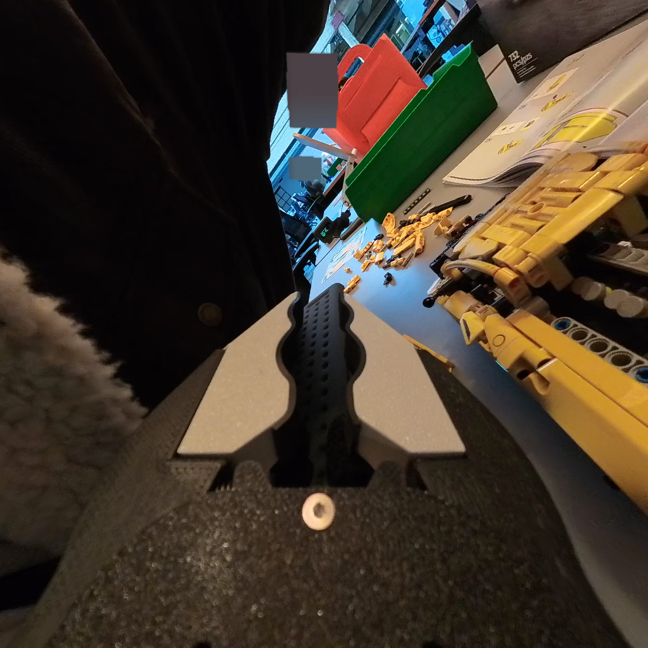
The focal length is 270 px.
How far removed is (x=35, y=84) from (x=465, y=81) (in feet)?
1.810

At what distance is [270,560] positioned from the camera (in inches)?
1.72

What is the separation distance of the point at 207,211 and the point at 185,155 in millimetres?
37

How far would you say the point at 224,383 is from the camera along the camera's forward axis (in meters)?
0.081

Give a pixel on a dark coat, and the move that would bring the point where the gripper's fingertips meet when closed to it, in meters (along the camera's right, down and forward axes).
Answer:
[140, 175], offset (-0.105, -0.070, 0.004)

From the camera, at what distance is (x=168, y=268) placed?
179 millimetres

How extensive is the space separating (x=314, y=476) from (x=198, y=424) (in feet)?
0.548

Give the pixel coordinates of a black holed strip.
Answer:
(321, 350)

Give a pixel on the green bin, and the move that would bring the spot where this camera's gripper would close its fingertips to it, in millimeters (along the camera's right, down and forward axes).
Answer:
(428, 140), offset (186, -311, 331)

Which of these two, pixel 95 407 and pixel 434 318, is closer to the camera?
pixel 95 407

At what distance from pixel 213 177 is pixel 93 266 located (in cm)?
10.2

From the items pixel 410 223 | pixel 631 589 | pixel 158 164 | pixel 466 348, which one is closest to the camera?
pixel 631 589

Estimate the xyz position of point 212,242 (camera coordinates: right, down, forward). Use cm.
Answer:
(-8.0, -5.8, 19.3)

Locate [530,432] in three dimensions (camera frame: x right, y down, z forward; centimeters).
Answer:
(10.2, 5.4, 13.5)

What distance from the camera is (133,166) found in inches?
6.02

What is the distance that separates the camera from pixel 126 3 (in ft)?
0.493

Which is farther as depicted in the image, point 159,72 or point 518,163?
point 518,163

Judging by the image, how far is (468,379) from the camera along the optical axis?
0.181 meters

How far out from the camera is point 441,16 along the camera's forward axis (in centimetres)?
319.6

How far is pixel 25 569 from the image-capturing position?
0.126 metres
